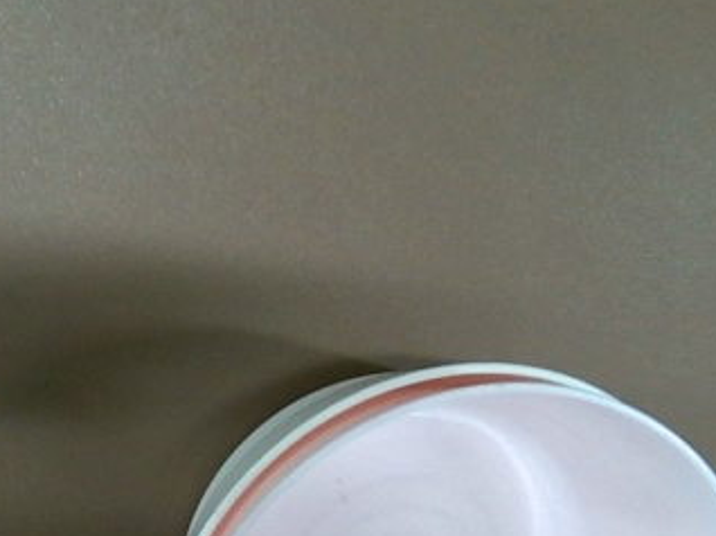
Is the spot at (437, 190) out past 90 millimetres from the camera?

yes

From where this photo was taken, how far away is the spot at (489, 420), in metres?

0.196 metres

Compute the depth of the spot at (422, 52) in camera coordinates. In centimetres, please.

20.1 centimetres

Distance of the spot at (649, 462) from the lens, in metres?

0.173 metres

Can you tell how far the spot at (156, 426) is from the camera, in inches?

7.4 inches

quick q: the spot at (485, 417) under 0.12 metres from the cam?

no

